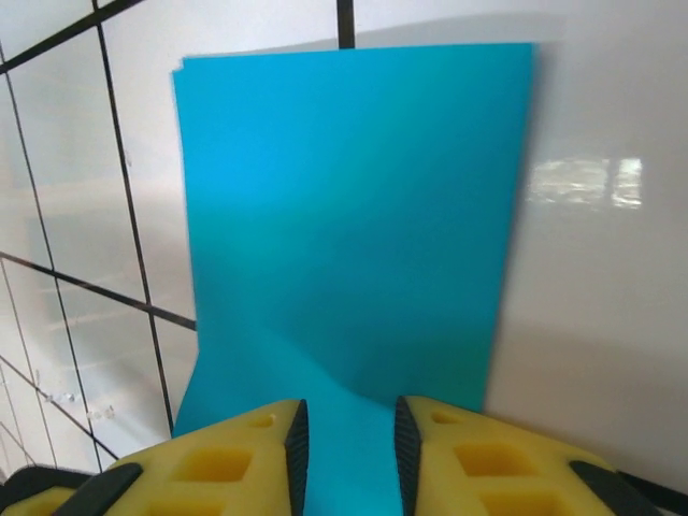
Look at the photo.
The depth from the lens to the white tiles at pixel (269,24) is 92 millimetres.
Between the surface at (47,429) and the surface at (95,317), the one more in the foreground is the surface at (95,317).
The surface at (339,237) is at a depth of 92 millimetres.
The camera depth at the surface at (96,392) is 225 millimetres.
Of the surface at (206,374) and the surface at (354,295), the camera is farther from the surface at (206,374).
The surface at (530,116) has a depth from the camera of 65 millimetres.
